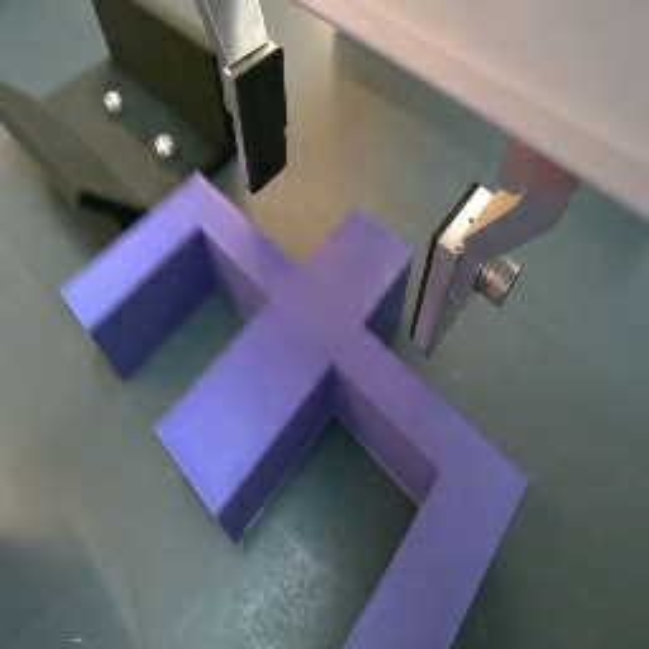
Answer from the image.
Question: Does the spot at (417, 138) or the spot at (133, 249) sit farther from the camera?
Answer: spot at (417, 138)

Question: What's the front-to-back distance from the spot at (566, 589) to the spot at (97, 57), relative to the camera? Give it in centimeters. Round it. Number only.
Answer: 15

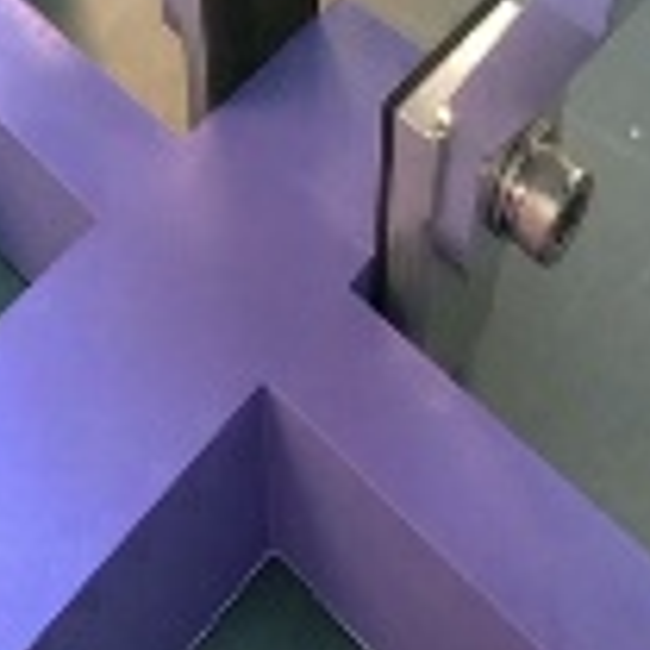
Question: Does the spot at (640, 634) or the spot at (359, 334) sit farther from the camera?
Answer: spot at (359, 334)

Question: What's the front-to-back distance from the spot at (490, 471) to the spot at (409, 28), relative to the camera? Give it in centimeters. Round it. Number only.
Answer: 8

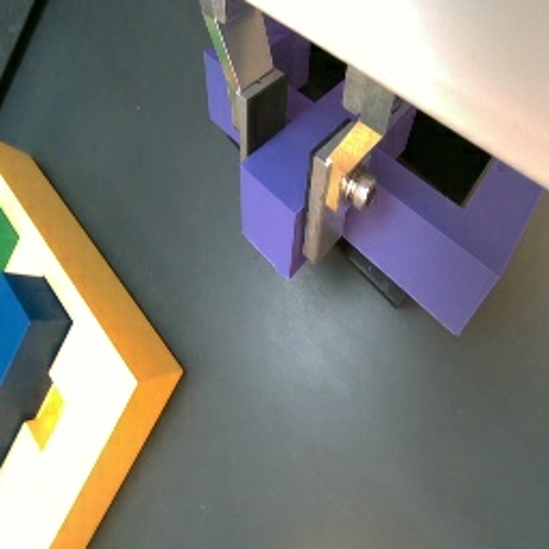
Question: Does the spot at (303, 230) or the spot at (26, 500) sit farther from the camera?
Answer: spot at (26, 500)

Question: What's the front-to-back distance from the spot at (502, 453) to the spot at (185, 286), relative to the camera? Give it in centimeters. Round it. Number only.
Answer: 7

